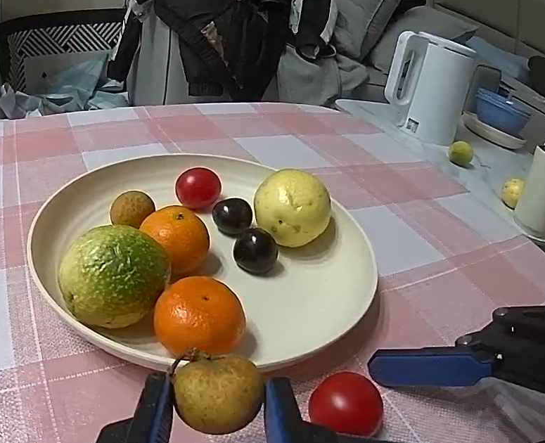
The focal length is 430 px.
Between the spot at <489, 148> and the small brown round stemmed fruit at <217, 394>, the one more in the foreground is the small brown round stemmed fruit at <217, 394>.
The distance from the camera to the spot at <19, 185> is 0.293 m.
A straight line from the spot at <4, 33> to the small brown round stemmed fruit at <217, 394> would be 1.723 m long.
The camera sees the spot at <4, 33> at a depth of 1.298 m.
